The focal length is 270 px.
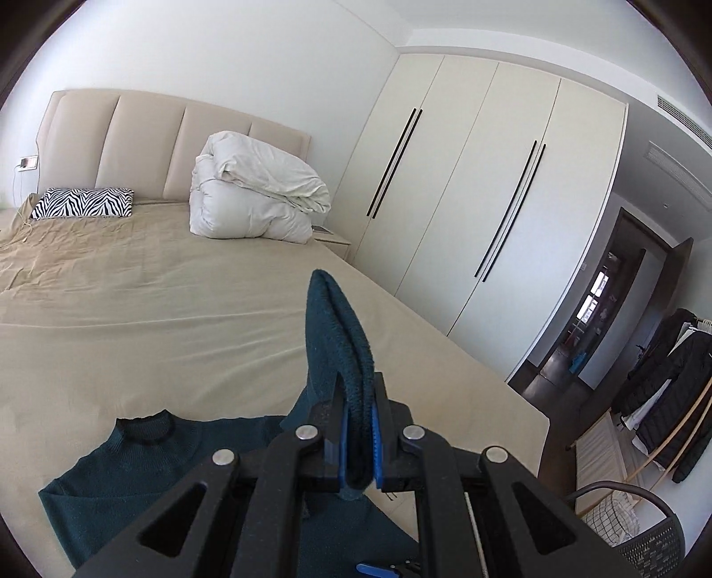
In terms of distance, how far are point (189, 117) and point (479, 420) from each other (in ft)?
6.447

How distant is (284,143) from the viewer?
63.68 inches

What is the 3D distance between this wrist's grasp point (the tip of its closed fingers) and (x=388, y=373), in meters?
0.601

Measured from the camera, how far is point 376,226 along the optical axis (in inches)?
82.21

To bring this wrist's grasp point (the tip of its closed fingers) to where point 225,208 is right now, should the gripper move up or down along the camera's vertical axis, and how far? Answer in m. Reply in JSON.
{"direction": "up", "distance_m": 0.448}

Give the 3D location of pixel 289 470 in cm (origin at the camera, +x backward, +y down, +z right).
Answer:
(-6.1, 4.3, -1.7)

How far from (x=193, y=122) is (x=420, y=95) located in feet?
5.464

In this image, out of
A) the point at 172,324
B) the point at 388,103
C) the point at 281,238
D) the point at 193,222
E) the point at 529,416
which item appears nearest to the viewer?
the point at 172,324

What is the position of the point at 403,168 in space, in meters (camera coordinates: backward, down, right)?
(-1.855, -1.049, 0.361)

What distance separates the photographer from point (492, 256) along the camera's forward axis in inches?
59.41

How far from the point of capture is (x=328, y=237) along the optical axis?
2103 mm

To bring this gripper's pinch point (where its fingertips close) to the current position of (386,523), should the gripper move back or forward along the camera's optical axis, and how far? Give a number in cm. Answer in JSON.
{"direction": "forward", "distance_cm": 18.9}

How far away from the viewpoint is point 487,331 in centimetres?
159.1

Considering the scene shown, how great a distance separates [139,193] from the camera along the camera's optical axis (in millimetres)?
1099

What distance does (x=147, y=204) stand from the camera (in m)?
1.106

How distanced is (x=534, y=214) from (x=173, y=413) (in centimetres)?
180.9

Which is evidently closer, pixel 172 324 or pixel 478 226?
pixel 172 324

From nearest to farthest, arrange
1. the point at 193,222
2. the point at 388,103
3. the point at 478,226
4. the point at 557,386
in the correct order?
the point at 193,222
the point at 478,226
the point at 388,103
the point at 557,386

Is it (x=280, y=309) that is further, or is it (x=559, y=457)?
(x=559, y=457)

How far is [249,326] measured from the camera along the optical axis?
661mm

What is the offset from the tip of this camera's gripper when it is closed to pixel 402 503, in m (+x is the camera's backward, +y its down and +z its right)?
(-0.240, 0.297, 0.079)

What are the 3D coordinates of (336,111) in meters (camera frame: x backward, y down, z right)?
(-1.772, -1.570, -0.159)

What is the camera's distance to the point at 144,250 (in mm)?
741

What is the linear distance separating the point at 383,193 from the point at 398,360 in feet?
5.272

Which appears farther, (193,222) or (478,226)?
(478,226)

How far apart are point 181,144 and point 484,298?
2068 millimetres

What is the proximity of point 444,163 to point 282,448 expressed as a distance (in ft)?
6.493
